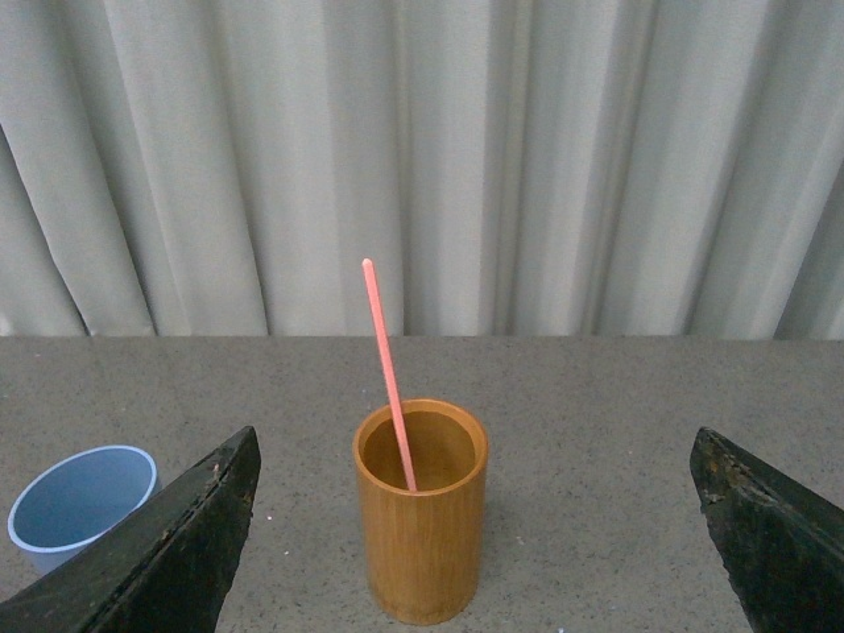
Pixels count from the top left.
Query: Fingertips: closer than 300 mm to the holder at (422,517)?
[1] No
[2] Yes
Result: [2] Yes
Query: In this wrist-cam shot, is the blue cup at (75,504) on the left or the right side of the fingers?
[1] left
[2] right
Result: [1] left
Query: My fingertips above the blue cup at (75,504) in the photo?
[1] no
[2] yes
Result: [2] yes
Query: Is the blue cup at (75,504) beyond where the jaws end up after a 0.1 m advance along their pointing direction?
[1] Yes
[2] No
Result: [1] Yes
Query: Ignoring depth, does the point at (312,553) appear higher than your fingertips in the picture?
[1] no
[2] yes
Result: [1] no
